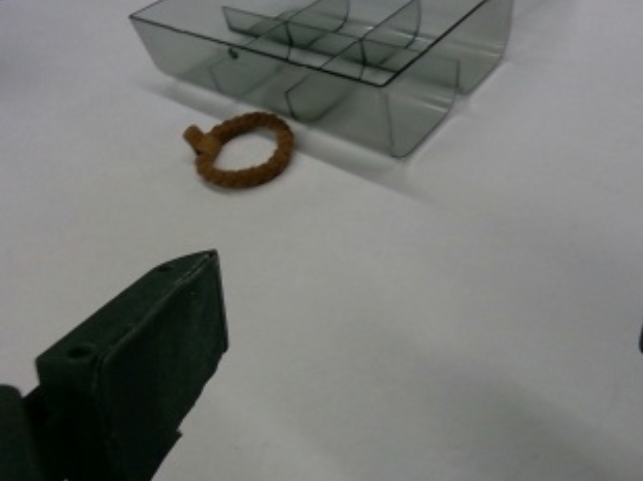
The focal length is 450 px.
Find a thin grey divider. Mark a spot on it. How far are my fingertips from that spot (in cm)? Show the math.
Where the fingertips would meet: pixel (426, 262), depth ≈ 11.2 cm
Thin grey divider: pixel (357, 61), depth ≈ 25.4 cm
Ahead = object depth − fingertip depth = 25.4 − 11.2 = 14.2 cm
Right of the fingertips ≈ -2.8 cm
Down from the fingertips ≈ -10.5 cm
Distance = √(ahead² + right² + down²) = √(14.2² + (-2.8)² + (-10.5)²) = 17.9 cm
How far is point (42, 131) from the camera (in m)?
0.268
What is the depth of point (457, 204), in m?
0.192
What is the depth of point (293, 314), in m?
0.164
